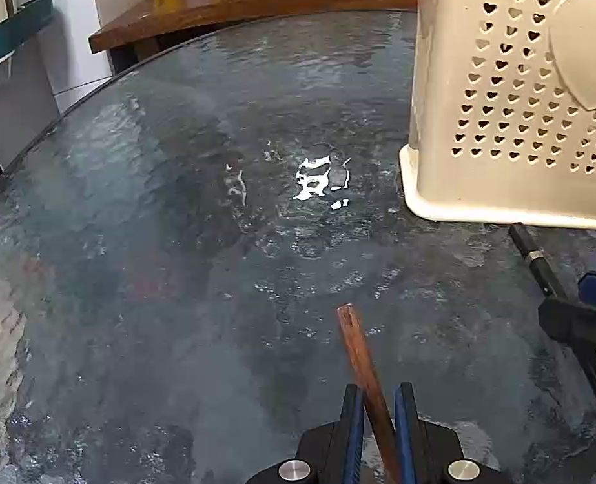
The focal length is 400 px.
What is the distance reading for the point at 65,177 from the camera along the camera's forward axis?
0.815ft

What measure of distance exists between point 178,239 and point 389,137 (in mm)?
136

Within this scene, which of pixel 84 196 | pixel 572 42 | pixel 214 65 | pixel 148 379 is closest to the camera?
pixel 572 42

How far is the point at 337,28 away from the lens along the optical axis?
40.7 centimetres

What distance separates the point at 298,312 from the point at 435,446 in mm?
82

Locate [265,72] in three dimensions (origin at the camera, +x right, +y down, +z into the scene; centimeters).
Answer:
(-3.4, -14.6, 32.0)

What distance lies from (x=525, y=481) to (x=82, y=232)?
0.239m

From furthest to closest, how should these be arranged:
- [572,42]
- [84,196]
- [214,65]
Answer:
[214,65] > [84,196] > [572,42]

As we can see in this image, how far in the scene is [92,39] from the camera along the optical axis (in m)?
0.603

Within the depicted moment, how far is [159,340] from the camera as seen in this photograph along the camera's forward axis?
150 millimetres

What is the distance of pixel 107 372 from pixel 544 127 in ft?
0.664

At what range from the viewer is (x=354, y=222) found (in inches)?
7.18

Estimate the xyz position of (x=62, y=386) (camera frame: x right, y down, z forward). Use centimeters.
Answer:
(-10.4, 5.5, 14.0)

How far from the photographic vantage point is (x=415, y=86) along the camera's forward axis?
0.174 meters

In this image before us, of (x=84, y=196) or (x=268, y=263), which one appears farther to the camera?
(x=84, y=196)

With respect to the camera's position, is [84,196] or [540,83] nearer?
[540,83]

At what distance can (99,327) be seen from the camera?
0.158m

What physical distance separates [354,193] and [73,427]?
0.168 metres

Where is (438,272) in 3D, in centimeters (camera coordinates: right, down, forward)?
(5.8, 1.2, 15.8)

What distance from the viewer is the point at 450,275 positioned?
156mm

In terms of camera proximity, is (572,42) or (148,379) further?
(148,379)

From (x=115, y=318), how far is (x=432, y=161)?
0.498 ft

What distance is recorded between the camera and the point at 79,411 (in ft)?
0.430
